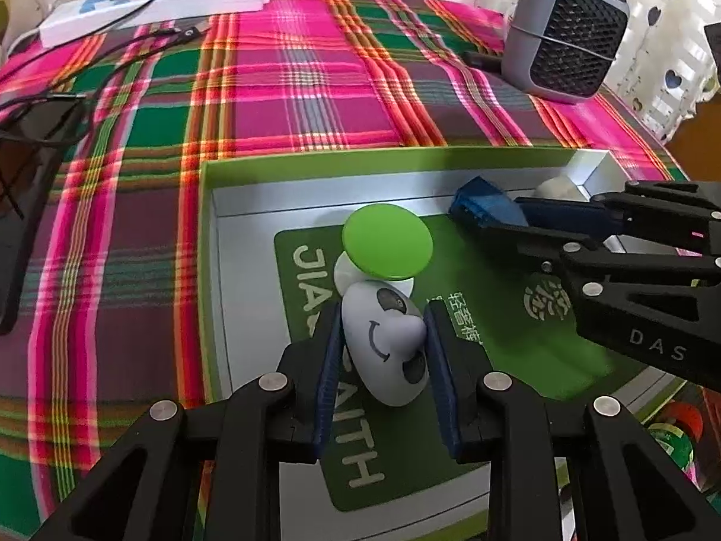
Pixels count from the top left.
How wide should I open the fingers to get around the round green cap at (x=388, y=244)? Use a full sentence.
The true width of the round green cap at (x=388, y=244) is 3.3cm.

